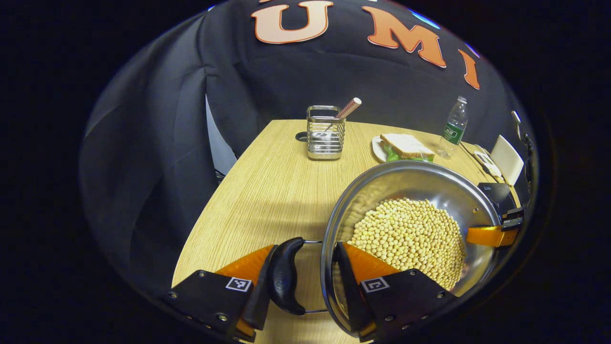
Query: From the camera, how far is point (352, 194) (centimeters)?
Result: It's 15.5cm away.
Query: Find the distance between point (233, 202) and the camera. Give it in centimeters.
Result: I'd estimate 22.6cm.
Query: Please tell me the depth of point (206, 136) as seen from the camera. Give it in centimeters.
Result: It's roughly 47.6cm from the lens.
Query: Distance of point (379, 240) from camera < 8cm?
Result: Nope
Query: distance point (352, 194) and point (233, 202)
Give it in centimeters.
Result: About 18.7cm.
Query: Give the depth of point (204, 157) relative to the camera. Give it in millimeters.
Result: Looks like 487mm.
